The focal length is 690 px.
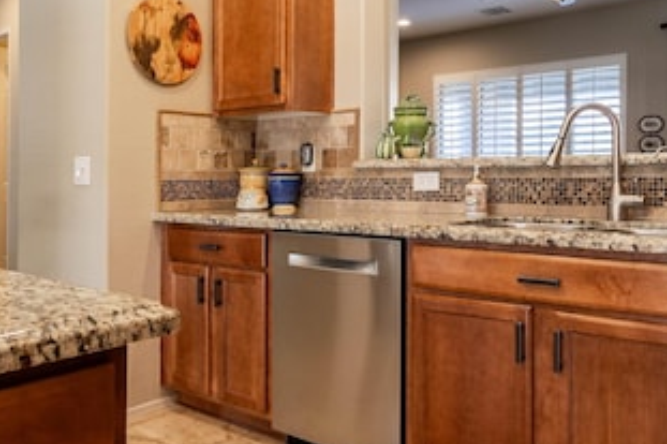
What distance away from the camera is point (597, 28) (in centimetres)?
680

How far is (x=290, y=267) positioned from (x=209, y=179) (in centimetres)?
99

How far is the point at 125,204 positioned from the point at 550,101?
543 cm

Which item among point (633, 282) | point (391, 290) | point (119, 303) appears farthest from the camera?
point (391, 290)

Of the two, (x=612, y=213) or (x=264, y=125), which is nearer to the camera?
(x=612, y=213)

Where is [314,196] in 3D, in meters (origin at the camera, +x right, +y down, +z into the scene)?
(-0.09, -0.13, 3.27)

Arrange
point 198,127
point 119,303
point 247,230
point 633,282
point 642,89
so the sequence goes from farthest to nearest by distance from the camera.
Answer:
point 642,89 > point 198,127 > point 247,230 > point 633,282 > point 119,303

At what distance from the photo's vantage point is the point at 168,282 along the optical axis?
9.99 feet

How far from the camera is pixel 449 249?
2.09 meters

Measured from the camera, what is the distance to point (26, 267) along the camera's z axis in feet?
10.7

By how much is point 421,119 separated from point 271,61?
2.32 ft

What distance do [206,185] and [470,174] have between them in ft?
4.28

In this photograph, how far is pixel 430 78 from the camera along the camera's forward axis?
818 cm

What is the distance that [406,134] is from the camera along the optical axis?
2928 millimetres

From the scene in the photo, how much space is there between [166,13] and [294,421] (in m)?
1.83

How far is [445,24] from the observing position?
764 cm

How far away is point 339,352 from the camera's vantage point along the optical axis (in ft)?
7.84

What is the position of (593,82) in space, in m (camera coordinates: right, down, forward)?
(2.58, -1.39, 6.85)

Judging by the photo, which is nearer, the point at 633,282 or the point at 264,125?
the point at 633,282

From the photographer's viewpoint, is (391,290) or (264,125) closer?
(391,290)

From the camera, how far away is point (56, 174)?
3.12 meters

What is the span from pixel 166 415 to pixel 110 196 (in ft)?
3.22

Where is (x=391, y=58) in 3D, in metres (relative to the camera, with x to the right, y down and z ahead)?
(0.27, -0.78, 3.24)
